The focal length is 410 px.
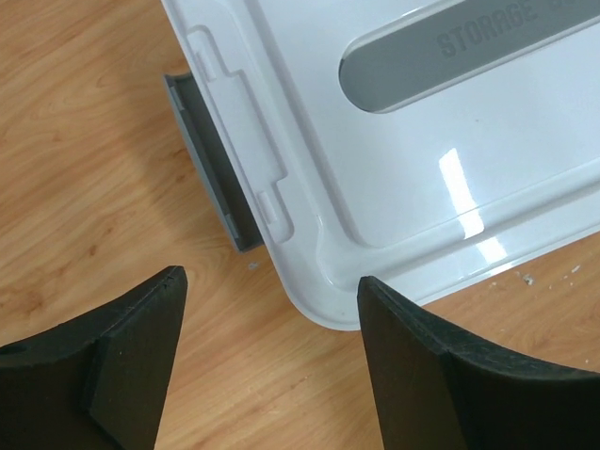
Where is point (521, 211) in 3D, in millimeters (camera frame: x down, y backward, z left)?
(-6, -196, -103)

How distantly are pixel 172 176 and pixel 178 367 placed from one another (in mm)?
161

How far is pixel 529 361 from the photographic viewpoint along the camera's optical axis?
0.079 metres

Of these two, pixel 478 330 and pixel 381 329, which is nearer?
pixel 381 329

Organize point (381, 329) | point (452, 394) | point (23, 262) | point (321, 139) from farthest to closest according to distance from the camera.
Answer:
point (23, 262) → point (321, 139) → point (381, 329) → point (452, 394)

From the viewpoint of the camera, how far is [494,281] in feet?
1.161

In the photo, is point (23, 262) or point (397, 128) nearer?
point (397, 128)

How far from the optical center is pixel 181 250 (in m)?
0.336

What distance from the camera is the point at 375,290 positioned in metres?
0.127

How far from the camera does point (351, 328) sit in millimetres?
193

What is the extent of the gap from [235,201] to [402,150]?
0.285ft

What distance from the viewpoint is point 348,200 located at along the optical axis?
19.0cm

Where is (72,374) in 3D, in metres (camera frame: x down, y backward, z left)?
(0.025, -0.064, 0.037)

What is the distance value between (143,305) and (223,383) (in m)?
0.264

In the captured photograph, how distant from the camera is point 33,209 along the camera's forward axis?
1.073ft

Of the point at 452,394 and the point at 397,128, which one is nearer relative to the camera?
the point at 452,394

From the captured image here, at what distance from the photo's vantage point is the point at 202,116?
0.210 meters

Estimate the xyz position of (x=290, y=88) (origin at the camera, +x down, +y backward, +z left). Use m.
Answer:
(-0.062, -0.187, 0.005)

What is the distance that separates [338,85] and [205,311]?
0.734ft

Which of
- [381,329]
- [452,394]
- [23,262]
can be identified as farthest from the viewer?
[23,262]

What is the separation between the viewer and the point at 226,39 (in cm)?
18.3

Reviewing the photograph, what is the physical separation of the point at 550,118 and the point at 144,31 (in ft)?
1.003

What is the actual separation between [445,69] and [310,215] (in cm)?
9.2
